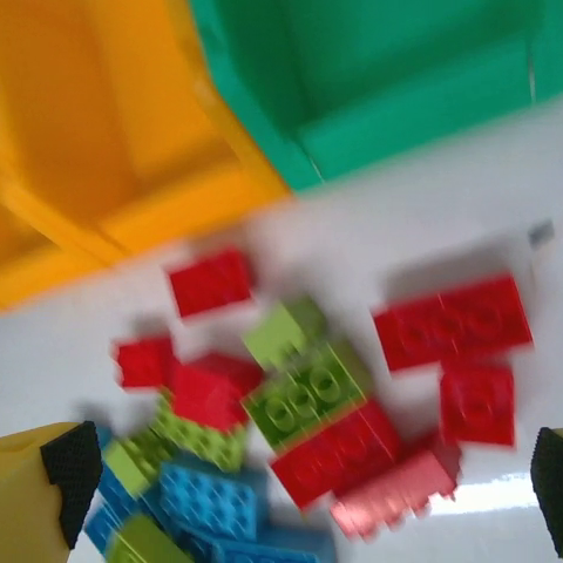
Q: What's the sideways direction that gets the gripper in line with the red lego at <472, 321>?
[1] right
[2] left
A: 1
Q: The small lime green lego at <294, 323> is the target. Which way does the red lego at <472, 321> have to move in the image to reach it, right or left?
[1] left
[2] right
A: 1
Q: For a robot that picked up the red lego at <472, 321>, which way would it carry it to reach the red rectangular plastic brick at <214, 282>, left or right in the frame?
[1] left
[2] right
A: 1
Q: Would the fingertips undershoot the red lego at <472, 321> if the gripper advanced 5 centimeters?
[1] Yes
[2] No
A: 1
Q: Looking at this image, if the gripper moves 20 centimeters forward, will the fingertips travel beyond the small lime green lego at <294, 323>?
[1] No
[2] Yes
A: 2
